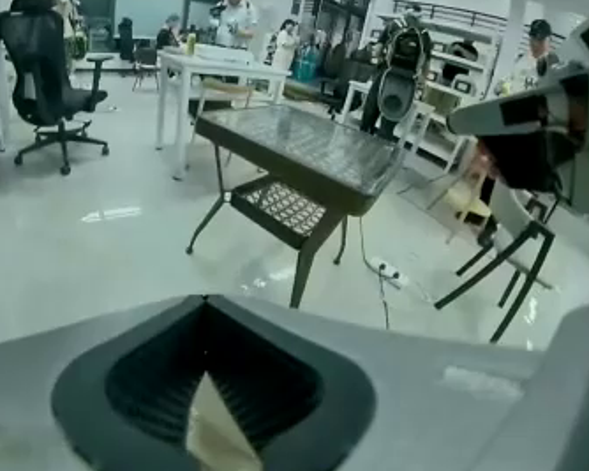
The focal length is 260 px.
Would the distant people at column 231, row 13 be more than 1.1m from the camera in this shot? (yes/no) Yes
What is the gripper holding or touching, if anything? Nothing that can be seen
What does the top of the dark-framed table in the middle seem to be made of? The tabletop seems to be made of glass.
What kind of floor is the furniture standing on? A shiny, pale floor
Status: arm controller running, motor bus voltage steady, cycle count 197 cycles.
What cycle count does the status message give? The cycle count is 197 cycles.
